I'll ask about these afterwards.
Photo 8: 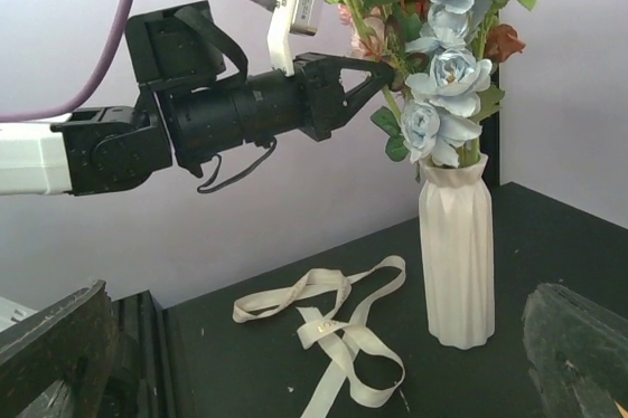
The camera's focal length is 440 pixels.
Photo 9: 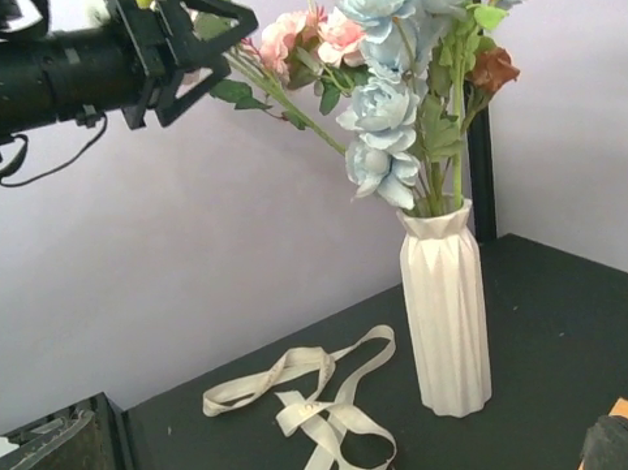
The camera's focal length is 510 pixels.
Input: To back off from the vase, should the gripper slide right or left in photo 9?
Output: left
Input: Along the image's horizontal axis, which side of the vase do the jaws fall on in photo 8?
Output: left
